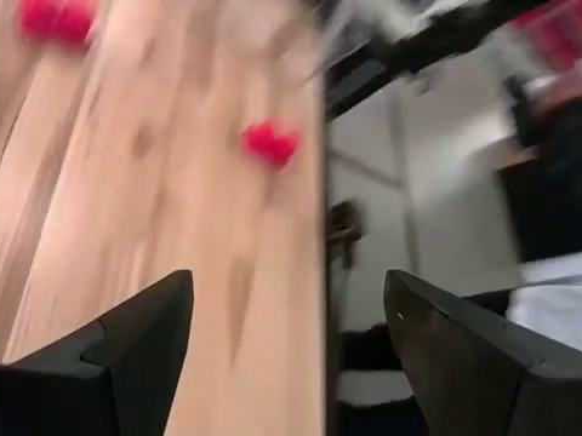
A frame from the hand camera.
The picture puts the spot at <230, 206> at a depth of 44.6 cm.
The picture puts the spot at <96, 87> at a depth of 37.9 cm.
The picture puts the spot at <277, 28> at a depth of 61.6 cm.
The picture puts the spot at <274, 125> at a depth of 53.8 cm.
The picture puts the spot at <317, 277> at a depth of 50.1 cm.
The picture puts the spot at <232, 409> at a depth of 37.0 cm.
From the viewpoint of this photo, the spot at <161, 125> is 41.7 cm away.
